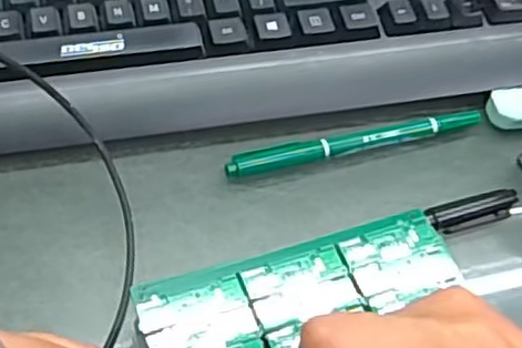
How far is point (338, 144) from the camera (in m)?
0.366
